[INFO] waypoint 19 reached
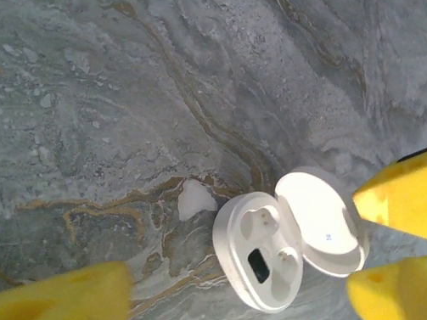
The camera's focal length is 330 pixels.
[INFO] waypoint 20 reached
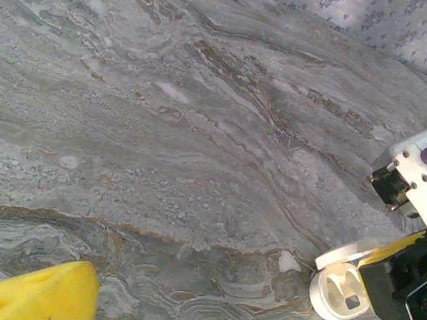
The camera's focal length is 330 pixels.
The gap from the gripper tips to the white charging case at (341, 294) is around 197 millimetres.
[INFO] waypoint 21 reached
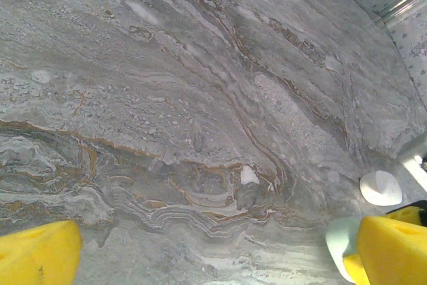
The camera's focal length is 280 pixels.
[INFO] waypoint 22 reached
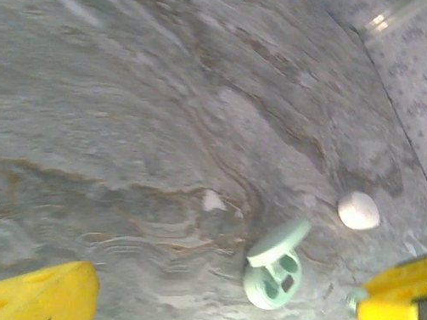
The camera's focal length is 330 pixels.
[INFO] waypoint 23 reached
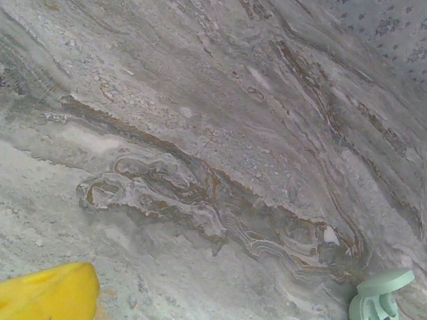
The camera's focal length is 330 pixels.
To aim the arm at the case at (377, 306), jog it 105 millimetres to the right and 180 millimetres down.
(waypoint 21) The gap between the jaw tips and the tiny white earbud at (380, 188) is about 310 millimetres.
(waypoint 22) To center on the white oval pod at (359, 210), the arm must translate right.
